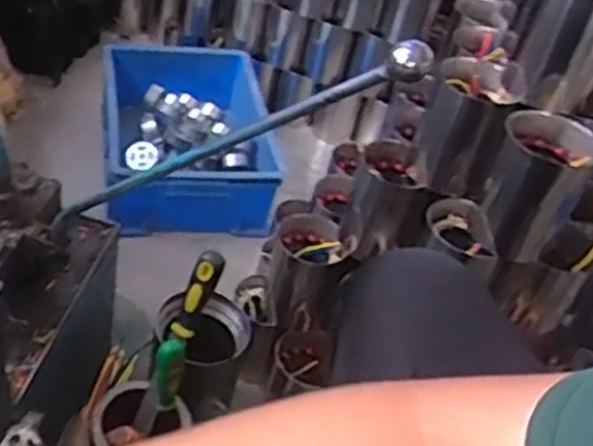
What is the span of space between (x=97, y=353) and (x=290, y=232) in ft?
1.014

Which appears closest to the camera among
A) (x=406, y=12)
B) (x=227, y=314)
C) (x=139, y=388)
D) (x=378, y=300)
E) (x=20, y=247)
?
(x=378, y=300)

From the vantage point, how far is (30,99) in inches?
60.71

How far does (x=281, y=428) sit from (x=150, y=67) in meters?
1.223

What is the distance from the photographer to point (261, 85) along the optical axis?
5.045 ft

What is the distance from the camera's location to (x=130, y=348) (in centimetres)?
114.2

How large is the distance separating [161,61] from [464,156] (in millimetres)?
794

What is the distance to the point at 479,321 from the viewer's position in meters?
0.639

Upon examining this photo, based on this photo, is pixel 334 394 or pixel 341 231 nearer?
pixel 334 394

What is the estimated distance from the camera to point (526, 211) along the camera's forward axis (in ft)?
3.473

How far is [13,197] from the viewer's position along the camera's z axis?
0.788 m

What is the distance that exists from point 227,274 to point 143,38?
2.479 feet

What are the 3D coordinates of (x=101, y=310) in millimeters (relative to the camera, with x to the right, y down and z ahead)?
(-261, 118, 1012)

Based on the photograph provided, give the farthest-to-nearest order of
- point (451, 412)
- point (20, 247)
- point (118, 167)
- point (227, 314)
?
point (118, 167) → point (227, 314) → point (20, 247) → point (451, 412)

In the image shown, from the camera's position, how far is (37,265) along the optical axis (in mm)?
823

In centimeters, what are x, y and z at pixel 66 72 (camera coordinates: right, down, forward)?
(-51.0, -33.2, 162.8)

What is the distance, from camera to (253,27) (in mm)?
1588

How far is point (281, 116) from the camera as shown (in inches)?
23.17

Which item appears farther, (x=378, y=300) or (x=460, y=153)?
(x=460, y=153)

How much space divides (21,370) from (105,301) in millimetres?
250

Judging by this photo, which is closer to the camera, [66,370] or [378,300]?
[378,300]

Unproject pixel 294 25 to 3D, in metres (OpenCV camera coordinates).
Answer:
(-0.003, -0.401, 1.535)

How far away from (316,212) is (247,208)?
31.9 centimetres
